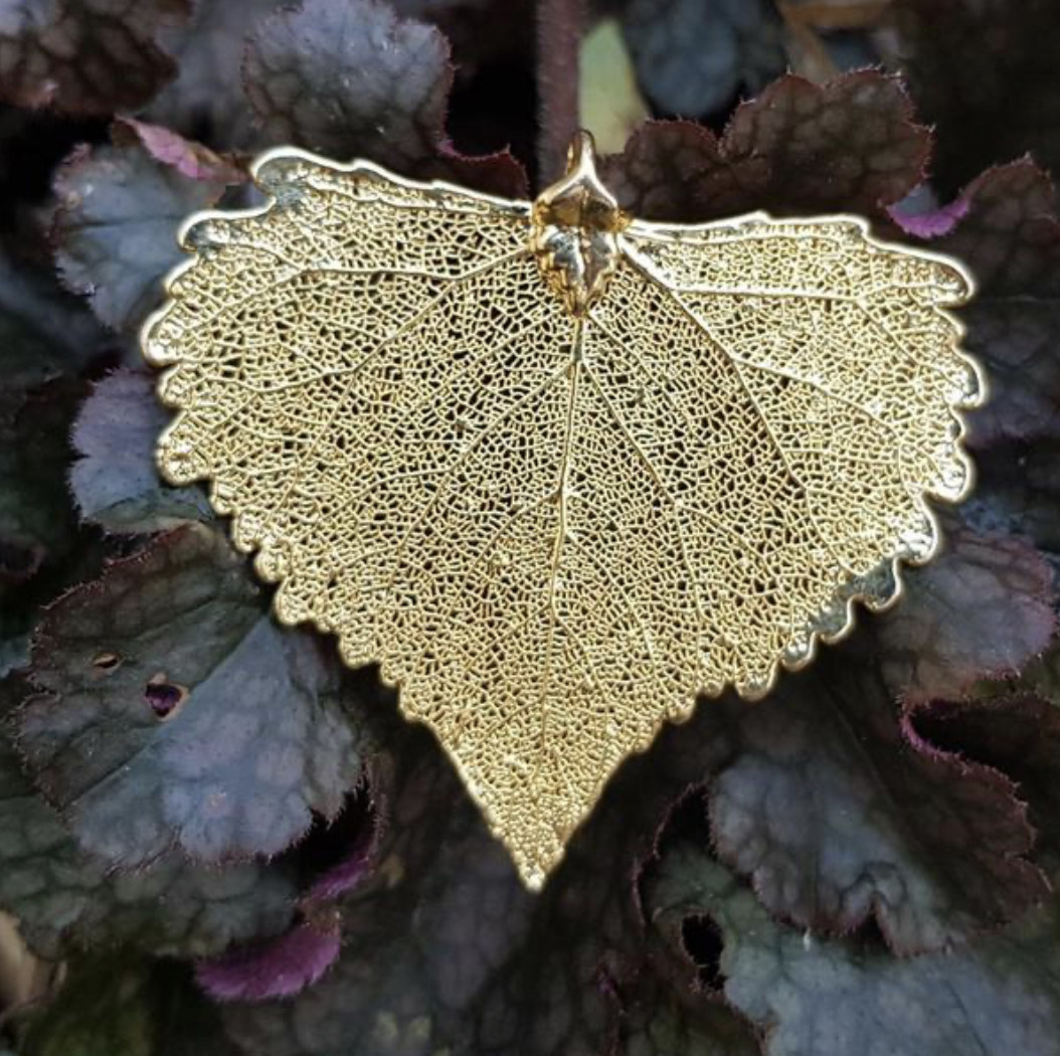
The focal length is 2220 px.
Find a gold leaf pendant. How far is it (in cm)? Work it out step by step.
Pixel: (556, 453)
Edge pixels: (162, 395), (957, 497)
Apparent span = √((957 − 162)² + (497 − 395)²) = 802 px
Physical span ≈ 5.7 cm
Depth = focal length × physical span ÷ apparent span = 2220 × 5.7 ÷ 802 = 15.8 cm
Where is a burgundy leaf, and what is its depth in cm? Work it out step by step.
Pixel: (866, 816)
Edge pixels: (726, 726), (1022, 911)
Apparent span = √((1022 − 726)² + (911 − 726)²) = 349 px
Physical span ≈ 2.7 cm
Depth = focal length × physical span ÷ apparent span = 2220 × 2.7 ÷ 349 = 17.2 cm
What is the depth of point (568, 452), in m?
0.158
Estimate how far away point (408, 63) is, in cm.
16.1
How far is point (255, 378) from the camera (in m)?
0.158
